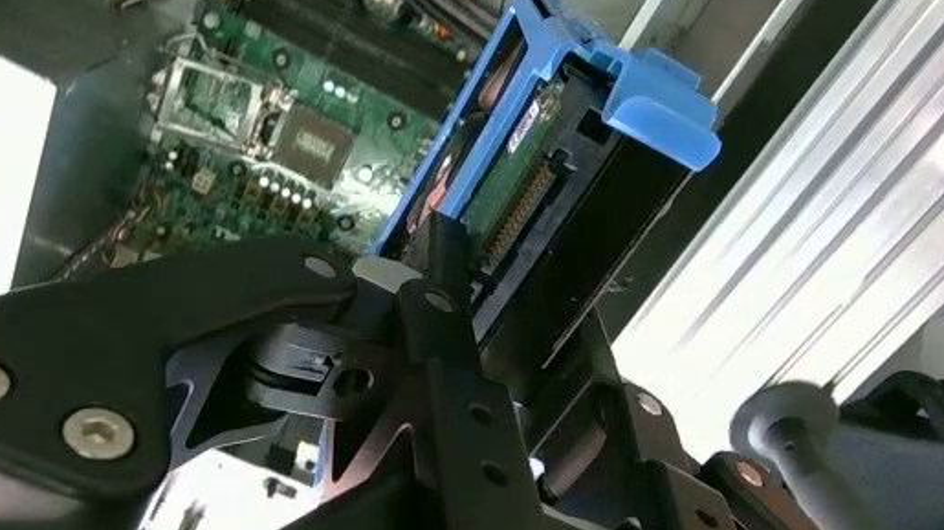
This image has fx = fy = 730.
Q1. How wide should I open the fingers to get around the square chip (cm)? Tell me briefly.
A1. The square chip: about 4.0 cm.

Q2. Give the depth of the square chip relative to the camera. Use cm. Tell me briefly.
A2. 44.2 cm, roughly.

